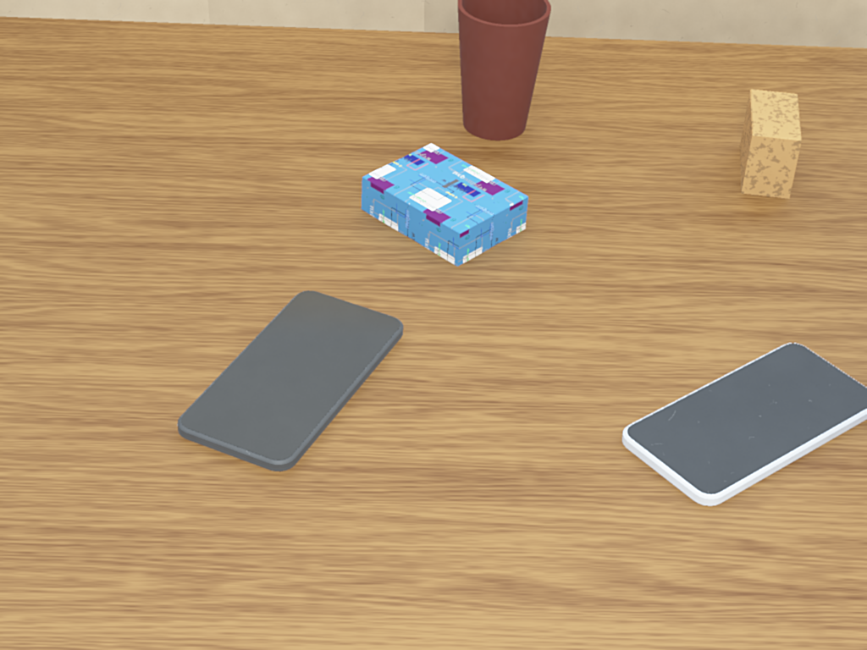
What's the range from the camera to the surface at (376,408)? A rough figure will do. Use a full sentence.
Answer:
The surface at (376,408) is at a depth of 98 cm.
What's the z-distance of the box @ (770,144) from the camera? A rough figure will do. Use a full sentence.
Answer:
The distance from the camera to the box @ (770,144) is 117 cm.
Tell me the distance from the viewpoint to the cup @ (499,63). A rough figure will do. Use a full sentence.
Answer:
The z-distance from the camera to the cup @ (499,63) is 119 cm.
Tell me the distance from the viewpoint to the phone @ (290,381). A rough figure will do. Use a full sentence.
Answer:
Along the camera's viewing axis, the phone @ (290,381) is 99 cm out.
